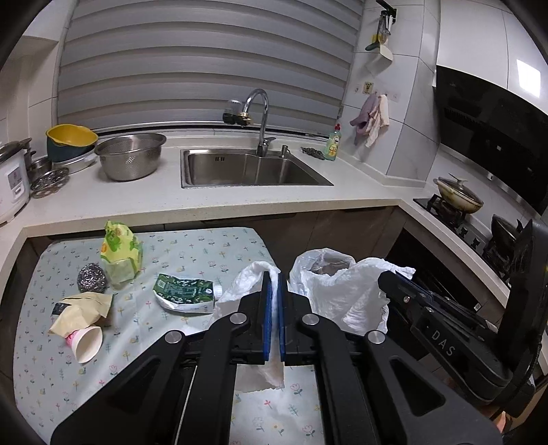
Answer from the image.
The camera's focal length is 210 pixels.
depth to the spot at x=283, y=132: 1153mm
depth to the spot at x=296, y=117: 1125mm
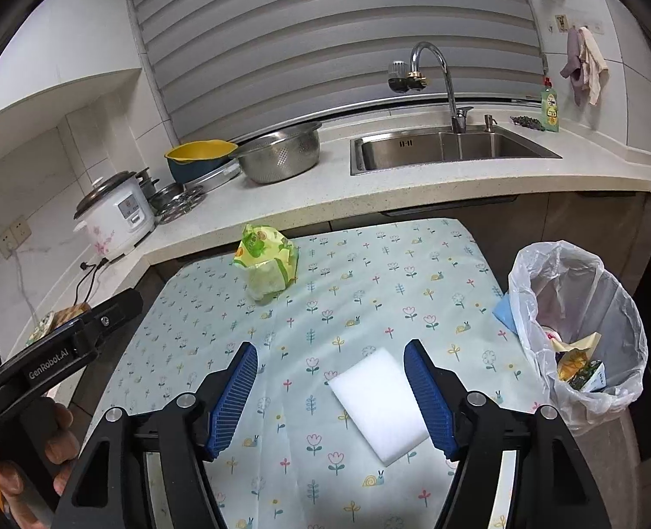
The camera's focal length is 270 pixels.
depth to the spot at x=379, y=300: 353mm
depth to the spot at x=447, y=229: 440mm
